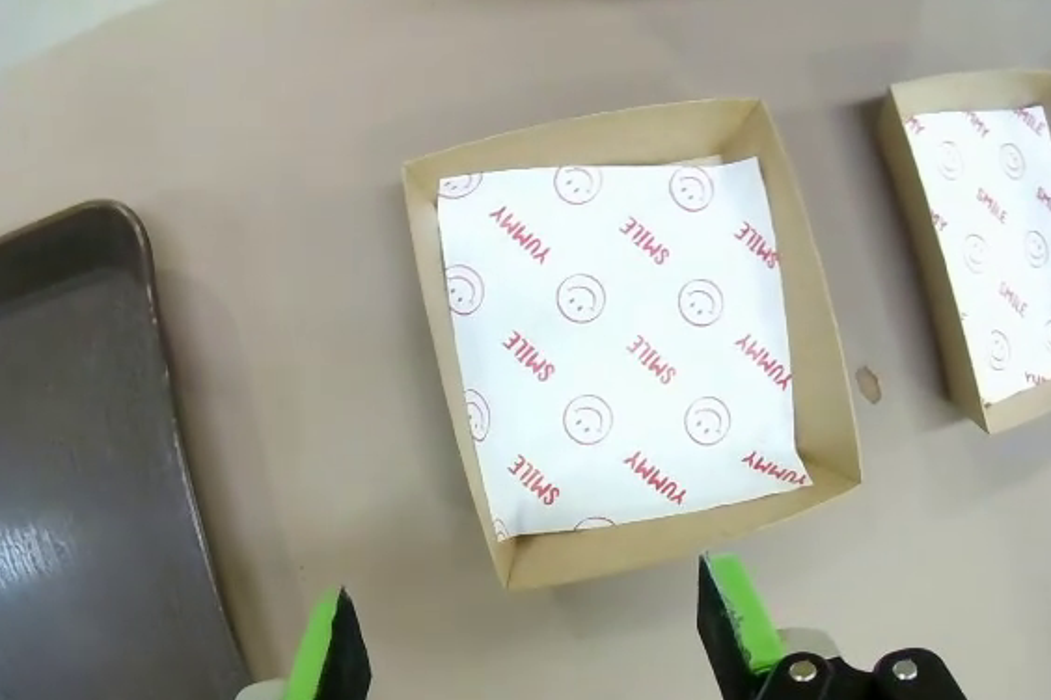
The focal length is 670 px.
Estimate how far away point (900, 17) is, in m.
0.254
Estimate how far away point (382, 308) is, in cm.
23.8
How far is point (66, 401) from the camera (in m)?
0.228
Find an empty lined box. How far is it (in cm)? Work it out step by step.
Location: (627, 337)
Endpoints: (584, 118), (687, 555)
Size in the image = √((687 − 584)² + (555 − 118)²) = 449 px
True size ≈ 15.4 cm
Distance = focal length × true size ÷ size in the image = 670 × 15.4 ÷ 449 = 23.0 cm
